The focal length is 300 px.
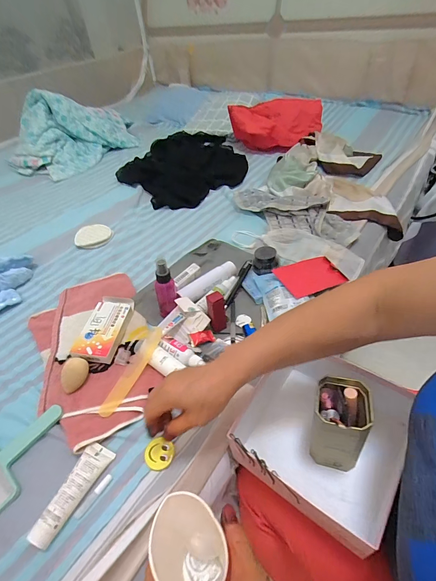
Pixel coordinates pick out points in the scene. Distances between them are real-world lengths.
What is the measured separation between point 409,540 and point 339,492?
185 mm

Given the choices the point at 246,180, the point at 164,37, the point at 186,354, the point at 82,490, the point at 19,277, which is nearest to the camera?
the point at 82,490

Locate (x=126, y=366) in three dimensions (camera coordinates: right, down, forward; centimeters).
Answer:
(-16.1, 13.5, 51.9)

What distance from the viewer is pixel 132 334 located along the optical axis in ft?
1.874

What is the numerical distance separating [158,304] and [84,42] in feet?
7.245

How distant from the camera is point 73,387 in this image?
0.483 m

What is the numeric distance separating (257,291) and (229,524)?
0.421m

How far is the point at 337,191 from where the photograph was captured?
898mm

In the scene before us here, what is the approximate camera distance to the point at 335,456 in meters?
0.437

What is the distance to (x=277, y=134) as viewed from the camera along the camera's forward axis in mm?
1148

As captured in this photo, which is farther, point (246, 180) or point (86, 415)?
point (246, 180)

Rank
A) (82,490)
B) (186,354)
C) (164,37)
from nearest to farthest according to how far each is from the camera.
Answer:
(82,490) < (186,354) < (164,37)

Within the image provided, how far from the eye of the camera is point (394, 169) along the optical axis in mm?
989

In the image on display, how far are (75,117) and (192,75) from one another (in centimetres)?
120.7

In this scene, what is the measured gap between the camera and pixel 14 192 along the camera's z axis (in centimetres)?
109.6

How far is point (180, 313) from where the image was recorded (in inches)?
22.98

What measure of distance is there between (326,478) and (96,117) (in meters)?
1.536

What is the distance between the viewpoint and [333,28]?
1.375 m

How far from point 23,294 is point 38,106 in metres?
0.952

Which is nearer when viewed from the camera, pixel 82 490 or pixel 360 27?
pixel 82 490

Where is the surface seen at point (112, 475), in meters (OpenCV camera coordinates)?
(-0.150, 0.263, 0.419)

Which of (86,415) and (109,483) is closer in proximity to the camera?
(109,483)

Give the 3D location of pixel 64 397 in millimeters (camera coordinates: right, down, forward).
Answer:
(-252, 175, 483)
